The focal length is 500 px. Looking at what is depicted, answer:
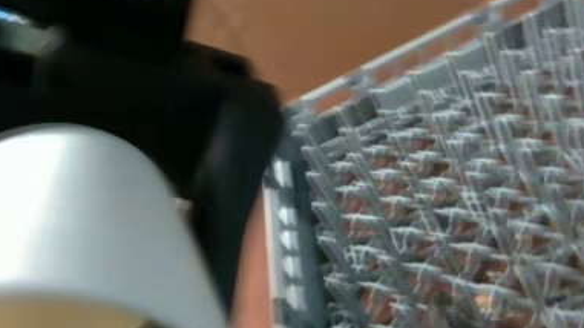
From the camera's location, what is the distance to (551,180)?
1.672ft

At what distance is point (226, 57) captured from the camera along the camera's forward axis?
0.165 metres

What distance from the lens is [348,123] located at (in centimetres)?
71.7

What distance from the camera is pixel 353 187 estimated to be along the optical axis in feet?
2.116

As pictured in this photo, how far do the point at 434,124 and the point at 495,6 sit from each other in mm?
175

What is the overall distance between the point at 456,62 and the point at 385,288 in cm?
34.4

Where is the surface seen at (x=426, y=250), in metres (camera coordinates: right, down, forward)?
(0.144, 0.092, 0.526)

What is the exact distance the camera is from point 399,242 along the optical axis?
55.2cm

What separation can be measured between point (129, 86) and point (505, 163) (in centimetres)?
50.3

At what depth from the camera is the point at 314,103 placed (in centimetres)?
70.4

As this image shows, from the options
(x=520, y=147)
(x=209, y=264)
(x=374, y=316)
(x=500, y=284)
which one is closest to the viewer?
(x=209, y=264)

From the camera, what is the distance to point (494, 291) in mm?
453

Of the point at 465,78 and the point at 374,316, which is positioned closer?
the point at 374,316

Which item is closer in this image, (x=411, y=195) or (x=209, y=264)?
(x=209, y=264)

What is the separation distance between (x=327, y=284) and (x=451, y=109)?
11.63 inches

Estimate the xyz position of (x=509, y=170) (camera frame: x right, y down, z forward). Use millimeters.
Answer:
(242, 8, 544)

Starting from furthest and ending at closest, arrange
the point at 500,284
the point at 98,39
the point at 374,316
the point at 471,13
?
the point at 471,13 → the point at 374,316 → the point at 500,284 → the point at 98,39

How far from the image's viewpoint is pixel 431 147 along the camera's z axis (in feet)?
2.068

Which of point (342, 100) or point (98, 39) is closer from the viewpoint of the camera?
point (98, 39)

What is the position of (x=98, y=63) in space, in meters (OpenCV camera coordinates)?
(-0.053, -0.028, 0.138)

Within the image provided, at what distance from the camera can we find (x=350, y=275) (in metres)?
0.546

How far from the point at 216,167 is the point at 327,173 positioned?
21.37 inches

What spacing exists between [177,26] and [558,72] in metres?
0.590
